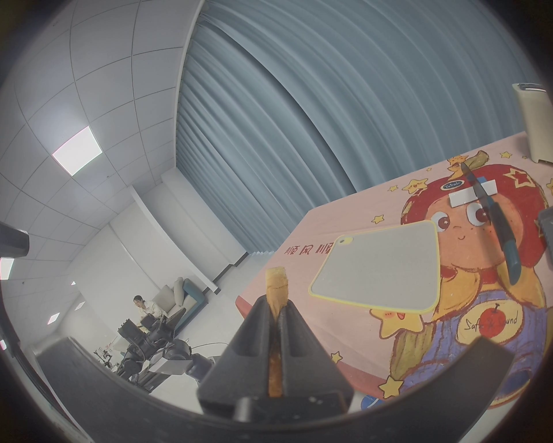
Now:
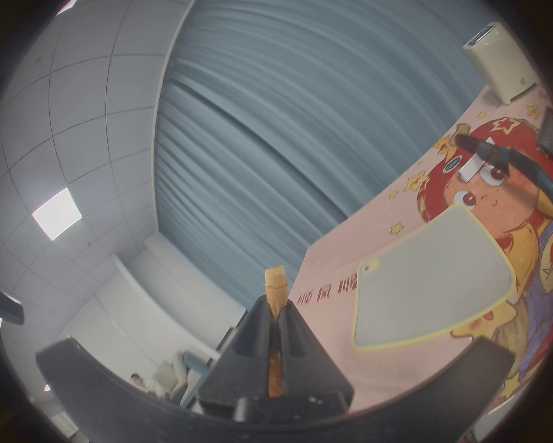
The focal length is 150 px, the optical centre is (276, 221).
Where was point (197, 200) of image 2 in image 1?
[218, 142]
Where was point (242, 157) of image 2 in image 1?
[269, 109]
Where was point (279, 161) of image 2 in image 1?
[304, 121]
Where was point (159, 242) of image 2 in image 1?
[175, 177]
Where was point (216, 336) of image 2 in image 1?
[216, 269]
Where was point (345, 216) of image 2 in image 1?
[353, 190]
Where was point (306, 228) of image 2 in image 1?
[315, 190]
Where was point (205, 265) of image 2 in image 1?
[216, 204]
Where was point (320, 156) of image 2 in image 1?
[345, 126]
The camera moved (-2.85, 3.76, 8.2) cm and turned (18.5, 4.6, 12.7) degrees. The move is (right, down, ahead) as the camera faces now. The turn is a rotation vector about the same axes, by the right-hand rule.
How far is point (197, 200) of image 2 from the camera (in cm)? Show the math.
Same point in image 1: (218, 142)
Lens distortion: too large to triangulate
Depth by eye ≈ 170.4 cm
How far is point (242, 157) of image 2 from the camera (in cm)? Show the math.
Same point in image 1: (269, 109)
Lens distortion: too large to triangulate
Depth by eye ≈ 115.5 cm
